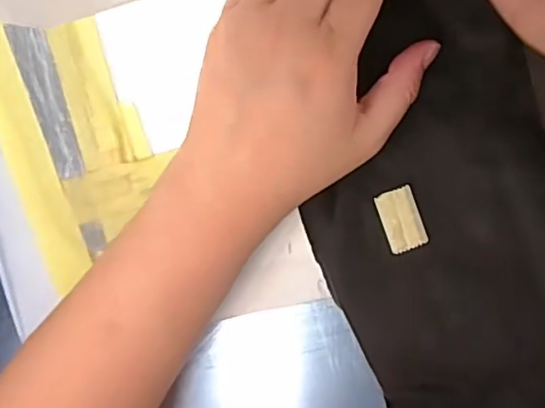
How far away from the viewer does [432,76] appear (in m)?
0.262

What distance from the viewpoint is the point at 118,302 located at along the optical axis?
26.6 centimetres

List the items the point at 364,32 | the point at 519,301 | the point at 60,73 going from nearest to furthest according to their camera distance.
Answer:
the point at 364,32 < the point at 519,301 < the point at 60,73

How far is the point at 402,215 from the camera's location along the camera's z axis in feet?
0.894

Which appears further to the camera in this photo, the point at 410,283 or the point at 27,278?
the point at 27,278

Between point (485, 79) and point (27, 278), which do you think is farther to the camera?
point (27, 278)

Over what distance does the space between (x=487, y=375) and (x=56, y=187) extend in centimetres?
23.3

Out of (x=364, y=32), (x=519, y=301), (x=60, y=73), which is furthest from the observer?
(x=60, y=73)

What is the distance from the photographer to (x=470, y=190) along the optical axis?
264 millimetres

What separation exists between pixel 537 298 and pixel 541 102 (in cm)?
9.1

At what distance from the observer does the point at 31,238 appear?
1.081 feet

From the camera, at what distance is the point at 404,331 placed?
0.279m

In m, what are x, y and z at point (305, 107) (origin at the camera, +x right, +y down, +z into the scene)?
(0.014, -0.039, 0.235)

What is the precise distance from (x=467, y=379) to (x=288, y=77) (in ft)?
0.553

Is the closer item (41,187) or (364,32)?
(364,32)

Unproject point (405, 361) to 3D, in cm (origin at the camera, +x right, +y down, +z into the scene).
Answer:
(6.5, 7.6, 28.4)

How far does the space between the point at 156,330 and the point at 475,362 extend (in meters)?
0.146

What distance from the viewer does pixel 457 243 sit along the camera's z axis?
0.879ft

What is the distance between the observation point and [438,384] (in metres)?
0.285

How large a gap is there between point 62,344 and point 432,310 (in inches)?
6.35

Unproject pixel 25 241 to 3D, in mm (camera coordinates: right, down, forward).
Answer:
(-122, 17, 330)

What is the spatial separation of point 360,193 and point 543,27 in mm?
113

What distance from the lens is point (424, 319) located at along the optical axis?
0.902 ft
